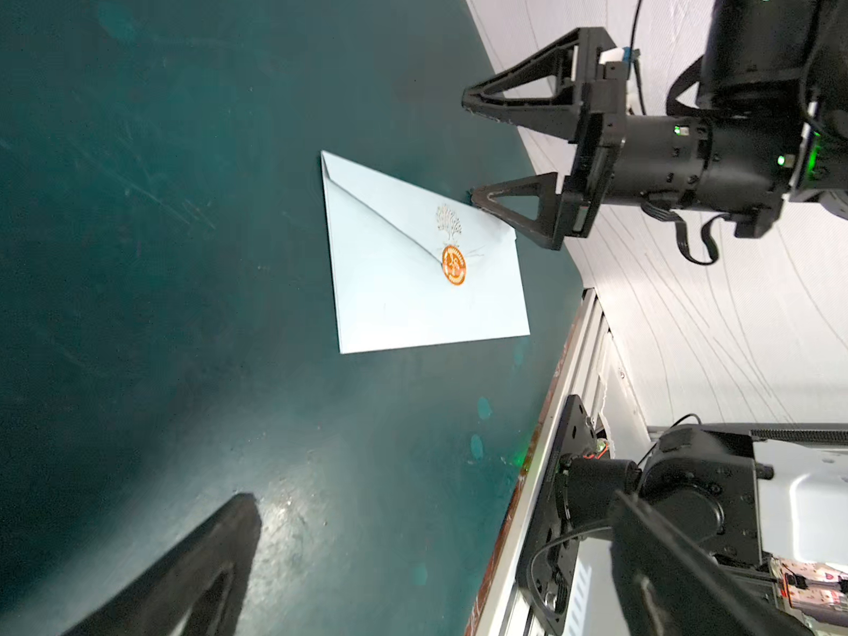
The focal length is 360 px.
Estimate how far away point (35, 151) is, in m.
0.116
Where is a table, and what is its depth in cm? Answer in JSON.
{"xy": [150, 223], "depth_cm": 13.6}
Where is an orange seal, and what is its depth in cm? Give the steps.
Position in the image: (454, 265)
Opposite edges: (454, 245), (454, 284)
Apparent span = 284 - 245 = 39 px
True span ≈ 3.0 cm
Distance = focal length × true span / apparent span = 360 × 3.0 / 39 = 27.7 cm
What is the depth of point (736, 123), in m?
0.223
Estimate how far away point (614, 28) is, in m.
0.387
